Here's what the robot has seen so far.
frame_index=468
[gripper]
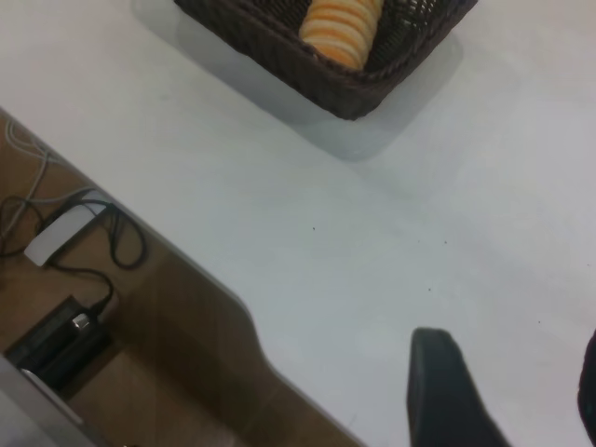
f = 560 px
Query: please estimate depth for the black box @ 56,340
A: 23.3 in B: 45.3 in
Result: B
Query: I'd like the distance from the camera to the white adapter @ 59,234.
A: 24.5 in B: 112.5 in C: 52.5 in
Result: C
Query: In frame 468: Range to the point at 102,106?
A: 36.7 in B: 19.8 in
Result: B
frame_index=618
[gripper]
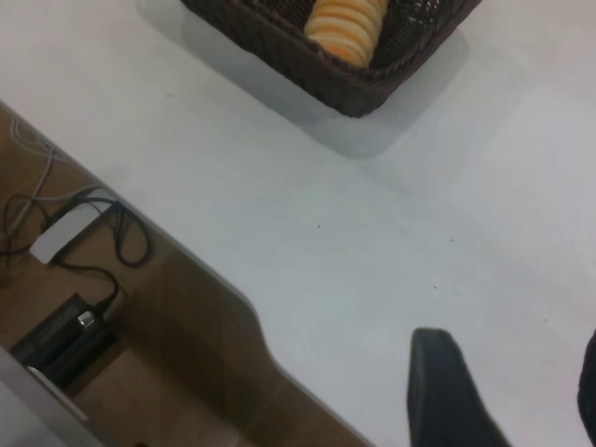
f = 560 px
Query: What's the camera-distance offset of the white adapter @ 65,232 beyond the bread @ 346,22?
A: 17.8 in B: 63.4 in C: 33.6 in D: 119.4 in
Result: C
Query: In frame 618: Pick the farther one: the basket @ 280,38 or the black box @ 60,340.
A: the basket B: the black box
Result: B
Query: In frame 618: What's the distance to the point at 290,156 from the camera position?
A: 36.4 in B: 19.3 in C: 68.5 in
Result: B
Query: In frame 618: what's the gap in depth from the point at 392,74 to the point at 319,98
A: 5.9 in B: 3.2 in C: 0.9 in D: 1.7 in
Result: B
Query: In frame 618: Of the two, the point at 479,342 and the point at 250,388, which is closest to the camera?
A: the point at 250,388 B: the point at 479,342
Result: B
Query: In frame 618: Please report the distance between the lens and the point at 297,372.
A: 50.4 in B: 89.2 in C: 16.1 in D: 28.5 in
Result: C
